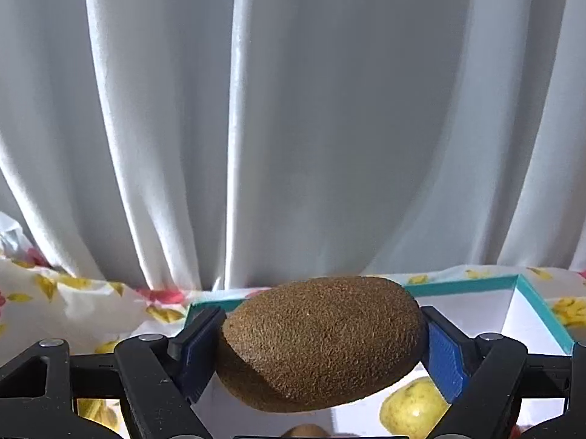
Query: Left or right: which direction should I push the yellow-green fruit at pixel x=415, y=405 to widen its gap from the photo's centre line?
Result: Right
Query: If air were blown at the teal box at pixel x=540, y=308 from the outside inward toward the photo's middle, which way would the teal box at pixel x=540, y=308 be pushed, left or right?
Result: Left
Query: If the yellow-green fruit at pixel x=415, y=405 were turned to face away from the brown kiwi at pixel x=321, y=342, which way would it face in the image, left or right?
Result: Right
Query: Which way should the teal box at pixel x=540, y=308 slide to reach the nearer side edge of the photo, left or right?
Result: Right
